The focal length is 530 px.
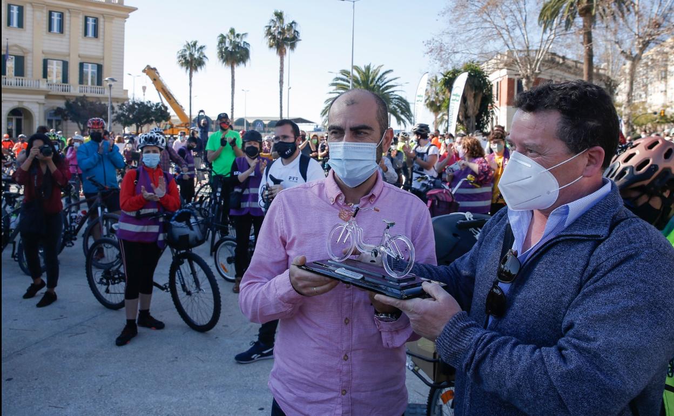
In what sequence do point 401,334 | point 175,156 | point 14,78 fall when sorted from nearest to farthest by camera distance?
1. point 401,334
2. point 175,156
3. point 14,78

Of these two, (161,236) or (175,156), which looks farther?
(175,156)

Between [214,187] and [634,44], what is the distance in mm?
20465

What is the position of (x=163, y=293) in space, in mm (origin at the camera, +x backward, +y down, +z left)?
(-6770, 1093, 2210)

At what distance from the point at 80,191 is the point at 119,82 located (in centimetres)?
3926

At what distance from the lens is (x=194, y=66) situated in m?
57.4

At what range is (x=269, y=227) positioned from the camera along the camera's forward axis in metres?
2.18

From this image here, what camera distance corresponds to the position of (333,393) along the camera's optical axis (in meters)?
2.03

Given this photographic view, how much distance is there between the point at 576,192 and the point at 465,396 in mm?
747

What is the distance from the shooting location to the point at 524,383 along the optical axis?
4.58 ft

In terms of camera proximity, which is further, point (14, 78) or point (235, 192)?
point (14, 78)

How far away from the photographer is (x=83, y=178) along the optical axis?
8.47m

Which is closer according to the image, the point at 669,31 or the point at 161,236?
the point at 161,236

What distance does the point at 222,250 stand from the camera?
7.39 m

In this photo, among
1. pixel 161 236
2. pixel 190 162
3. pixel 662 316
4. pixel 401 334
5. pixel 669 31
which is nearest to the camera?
pixel 662 316

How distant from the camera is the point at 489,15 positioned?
82.2 ft

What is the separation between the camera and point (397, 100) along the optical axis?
4897cm

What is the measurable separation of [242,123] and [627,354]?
5917cm

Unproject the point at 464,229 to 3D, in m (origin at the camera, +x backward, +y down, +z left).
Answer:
(-3.88, 0.16, -0.94)

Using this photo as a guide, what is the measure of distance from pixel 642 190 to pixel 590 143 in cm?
139

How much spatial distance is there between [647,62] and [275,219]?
28088 millimetres

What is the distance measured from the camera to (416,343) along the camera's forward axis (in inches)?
111

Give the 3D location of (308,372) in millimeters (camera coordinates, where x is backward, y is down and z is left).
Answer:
(-2068, 642, 111)
